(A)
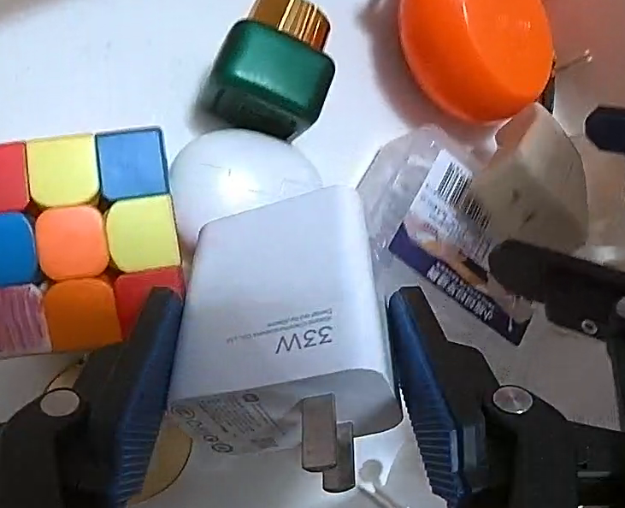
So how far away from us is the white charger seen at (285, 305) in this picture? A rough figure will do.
11 centimetres
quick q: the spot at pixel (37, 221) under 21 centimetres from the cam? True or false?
true
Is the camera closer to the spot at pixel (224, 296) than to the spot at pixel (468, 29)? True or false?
true
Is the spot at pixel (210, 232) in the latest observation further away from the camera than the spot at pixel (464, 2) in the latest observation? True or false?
false
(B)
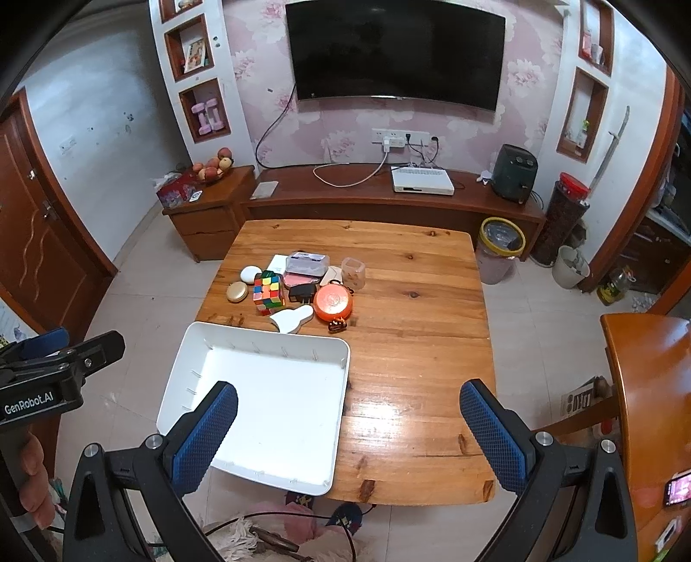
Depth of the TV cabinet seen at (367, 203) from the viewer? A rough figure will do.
129 centimetres
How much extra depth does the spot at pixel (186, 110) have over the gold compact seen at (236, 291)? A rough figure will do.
46 centimetres
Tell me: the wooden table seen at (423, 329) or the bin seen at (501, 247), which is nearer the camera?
the wooden table
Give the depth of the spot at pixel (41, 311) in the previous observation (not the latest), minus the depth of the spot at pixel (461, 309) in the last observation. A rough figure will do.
-42 centimetres
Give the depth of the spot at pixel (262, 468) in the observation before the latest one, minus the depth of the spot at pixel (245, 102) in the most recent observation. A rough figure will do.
-94 centimetres
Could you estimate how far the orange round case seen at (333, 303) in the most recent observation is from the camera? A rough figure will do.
51 centimetres
